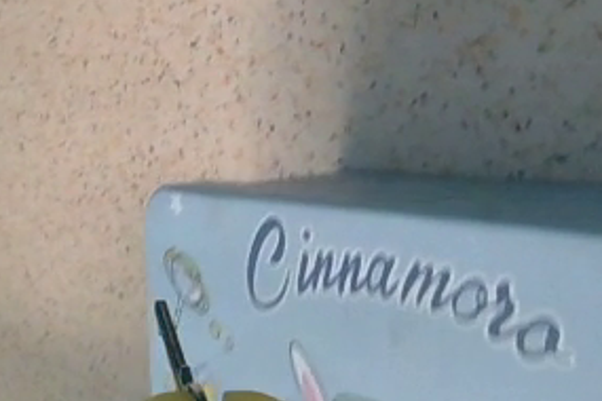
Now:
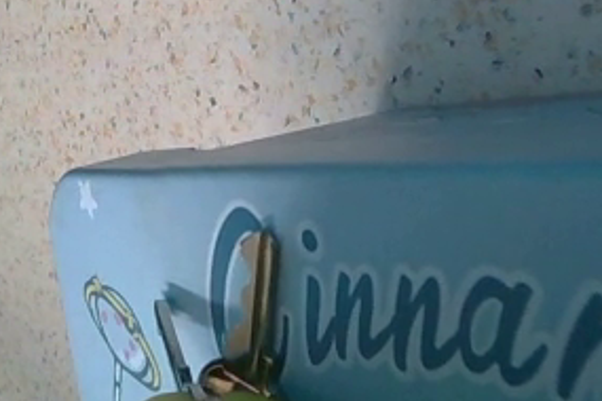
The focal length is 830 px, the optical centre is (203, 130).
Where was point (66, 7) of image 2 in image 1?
[144, 63]
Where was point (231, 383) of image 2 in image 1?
moved
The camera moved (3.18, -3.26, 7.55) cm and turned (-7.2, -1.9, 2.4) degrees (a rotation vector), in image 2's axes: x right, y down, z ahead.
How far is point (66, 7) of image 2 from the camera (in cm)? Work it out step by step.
Match in image 1: (144, 63)
Lens distortion: small
With the camera's turn undone = (144, 63) rotated by (7.2, 1.9, -2.4) degrees = (166, -41)
Shift in x = 166 - 66 = 100 px
Pixels from centre = 166 - 203 = -37 px
Depth = (focal length * move right - pixels from centre * move ahead) / shift = (830 * 3.18 - (-37) * 7.55) / 100 = (2639.4 - (-279.35)) / 100 = 2918.75 / 100 = 29.2 cm
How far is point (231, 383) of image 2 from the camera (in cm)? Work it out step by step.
Match in image 1: it moved, so can't triangulate
Estimated depth: about 9.3 cm
